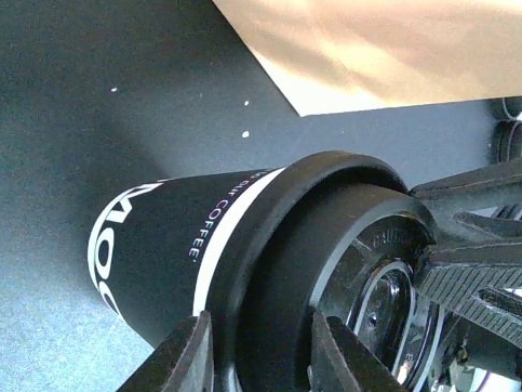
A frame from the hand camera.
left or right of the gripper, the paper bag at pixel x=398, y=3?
right
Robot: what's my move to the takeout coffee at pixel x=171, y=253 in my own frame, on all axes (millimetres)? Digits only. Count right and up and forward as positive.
(-24, 7, 24)
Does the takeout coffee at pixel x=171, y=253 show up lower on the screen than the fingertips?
no
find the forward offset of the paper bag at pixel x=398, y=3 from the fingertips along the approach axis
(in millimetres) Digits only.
111
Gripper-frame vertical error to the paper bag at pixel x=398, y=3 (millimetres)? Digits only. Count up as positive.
66
